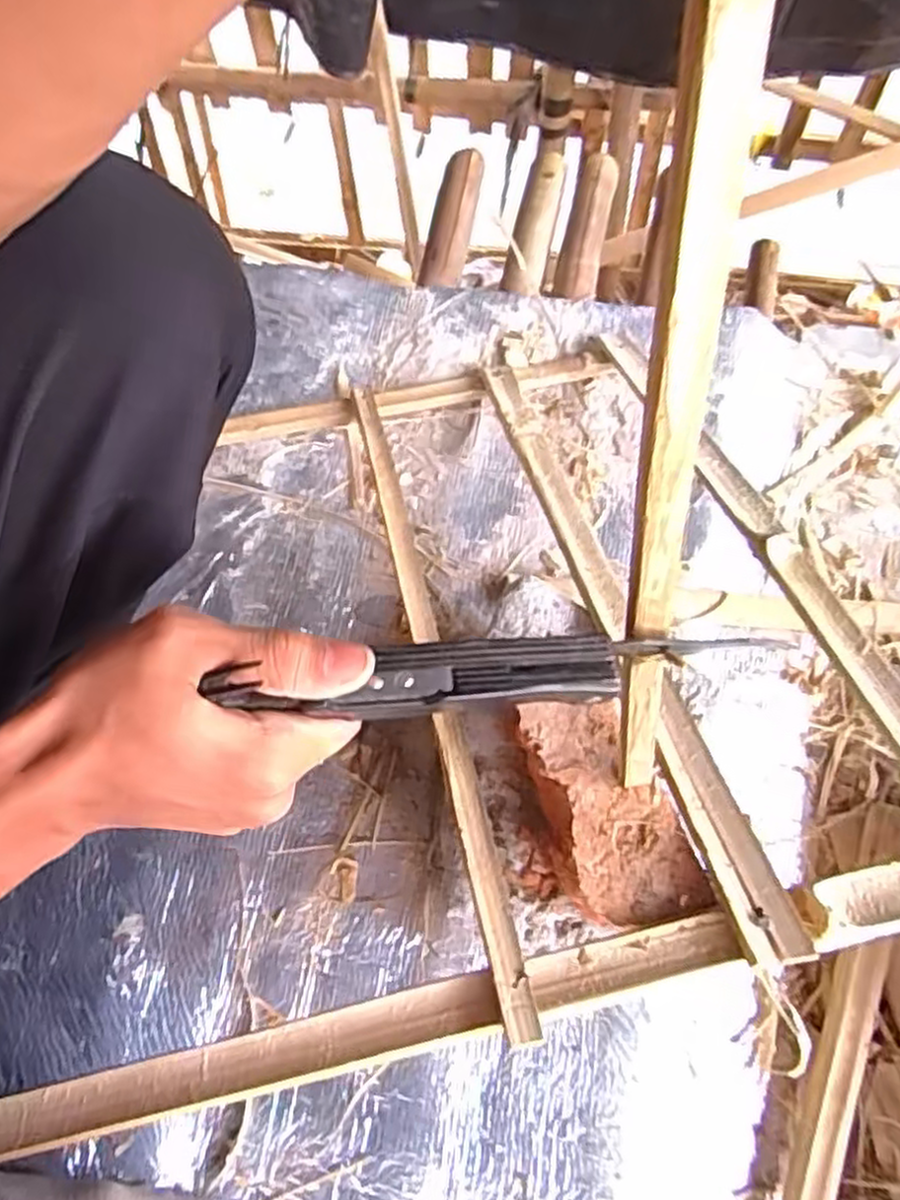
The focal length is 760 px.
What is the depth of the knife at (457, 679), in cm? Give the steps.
Opposite edges: (209, 702), (790, 642)
True size across the view ≈ 21.6 cm
Size in the image = √((790 - 209)² + (702 - 642)²) = 584 px
Distance from the camera = focal length · true size / size in the image = 760 · 21.6 / 584 = 28.1 cm
